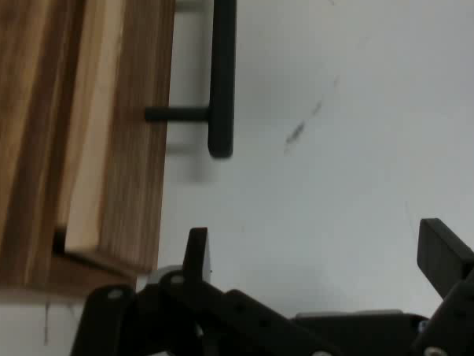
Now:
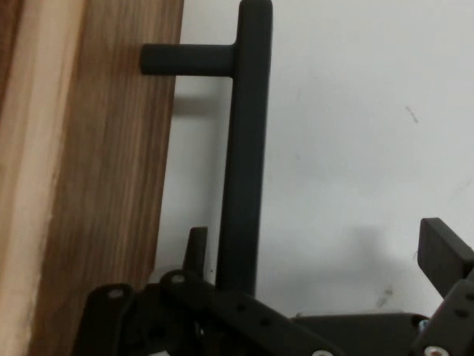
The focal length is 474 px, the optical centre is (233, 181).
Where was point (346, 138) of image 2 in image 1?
[290, 24]
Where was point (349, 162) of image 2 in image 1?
[292, 37]
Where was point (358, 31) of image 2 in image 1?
out of view
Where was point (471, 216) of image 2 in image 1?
[366, 63]
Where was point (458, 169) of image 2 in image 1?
[359, 38]
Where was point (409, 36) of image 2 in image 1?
out of view
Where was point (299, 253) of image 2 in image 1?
[262, 91]
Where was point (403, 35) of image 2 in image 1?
out of view
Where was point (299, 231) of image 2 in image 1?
[262, 78]
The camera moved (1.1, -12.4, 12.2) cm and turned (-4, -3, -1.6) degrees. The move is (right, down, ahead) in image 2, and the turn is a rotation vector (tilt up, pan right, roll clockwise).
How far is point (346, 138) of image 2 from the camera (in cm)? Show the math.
Same point in image 1: (290, 24)
Lens distortion: small
With the camera's turn undone = (290, 24) rotated by (4, 3, 1.6) degrees = (322, -13)
Shift in y = -13 - 138 = -151 px
Pixels from centre = -13 - 181 = -194 px
Depth = (focal length * move down - pixels from centre * move ahead) / shift = (474 * (-12.4) - (-194) * 12.2) / (-151) = (-5877.6 - (-2366.8)) / (-151) = -3510.8 / (-151) = 23.3 cm
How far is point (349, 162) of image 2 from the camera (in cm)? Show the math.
Same point in image 1: (292, 37)
Lens distortion: small
With the camera's turn undone = (292, 37) rotated by (4, 3, 1.6) degrees = (324, 1)
Shift in y = 1 - 162 = -161 px
Pixels from centre = 1 - 181 = -180 px
Depth = (focal length * move down - pixels from centre * move ahead) / shift = (474 * (-12.4) - (-180) * 12.2) / (-161) = (-5877.6 - (-2196)) / (-161) = -3681.6 / (-161) = 22.9 cm
